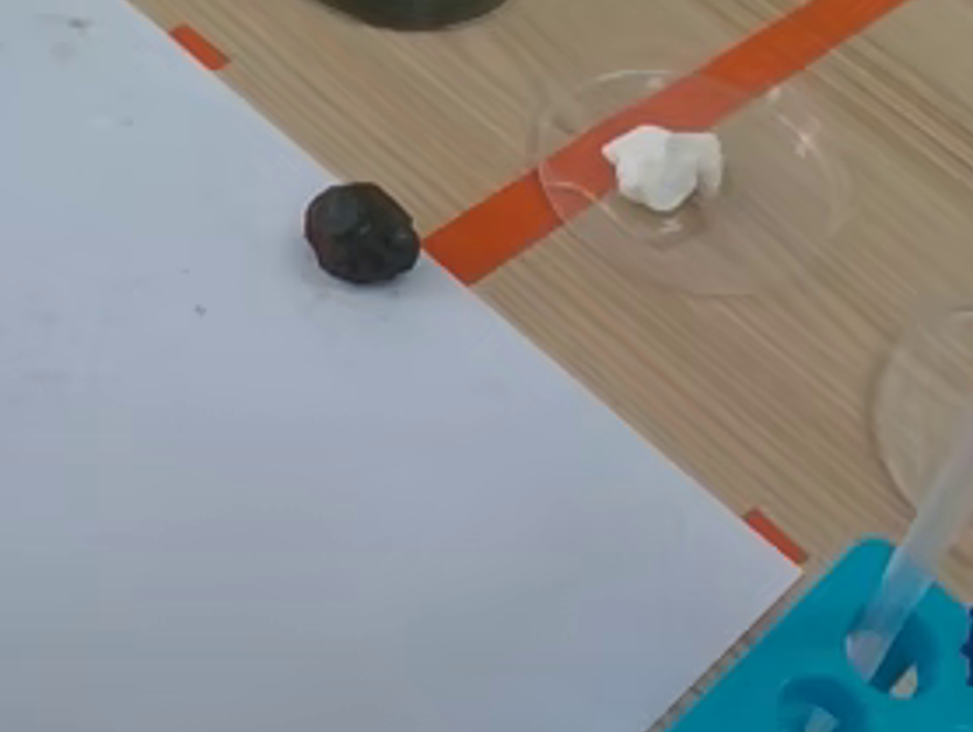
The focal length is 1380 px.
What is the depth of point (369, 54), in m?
0.41
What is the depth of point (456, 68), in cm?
41.1
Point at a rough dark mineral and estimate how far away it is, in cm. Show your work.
Pixel: (358, 225)
Opposite edges: (306, 232), (414, 232)
Size in pixels = 414 - 306 = 108 px
True size ≈ 2.8 cm
Depth = focal length * true size / size in pixels = 1380 * 2.8 / 108 = 35.8 cm
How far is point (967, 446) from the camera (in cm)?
21.0
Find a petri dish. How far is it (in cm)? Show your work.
Pixel: (747, 239)
Opposite edges: (538, 166), (847, 201)
Size in pixels = sqrt((847 - 538)^2 + (201 - 166)^2) = 311 px
True size ≈ 9.5 cm
Depth = focal length * true size / size in pixels = 1380 * 9.5 / 311 = 42.2 cm
